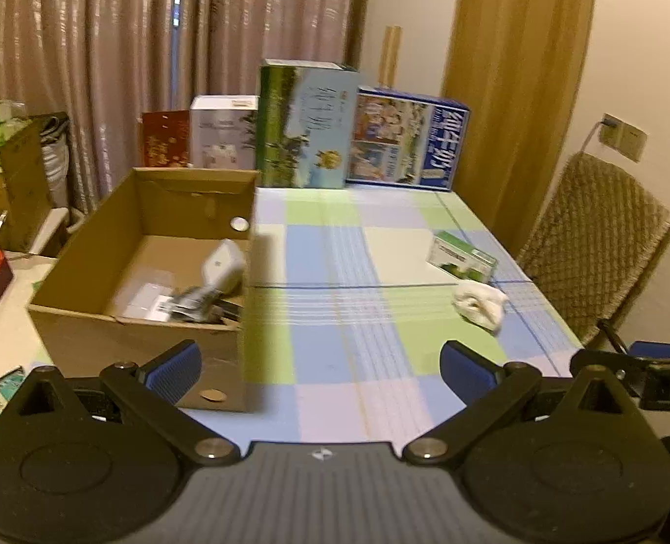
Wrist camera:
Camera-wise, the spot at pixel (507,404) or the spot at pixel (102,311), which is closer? The spot at pixel (507,404)
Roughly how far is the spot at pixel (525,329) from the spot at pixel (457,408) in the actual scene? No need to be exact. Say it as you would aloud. Twenty-one centimetres
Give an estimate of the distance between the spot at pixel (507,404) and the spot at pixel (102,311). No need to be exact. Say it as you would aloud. Forty-nine centimetres
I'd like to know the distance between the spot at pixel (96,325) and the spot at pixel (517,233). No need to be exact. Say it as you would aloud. One hundred twenty-nine centimetres
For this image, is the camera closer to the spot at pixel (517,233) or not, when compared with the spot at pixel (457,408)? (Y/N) N
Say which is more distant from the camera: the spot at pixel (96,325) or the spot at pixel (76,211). The spot at pixel (76,211)
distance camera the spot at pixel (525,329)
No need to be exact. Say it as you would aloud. Fifty-two centimetres
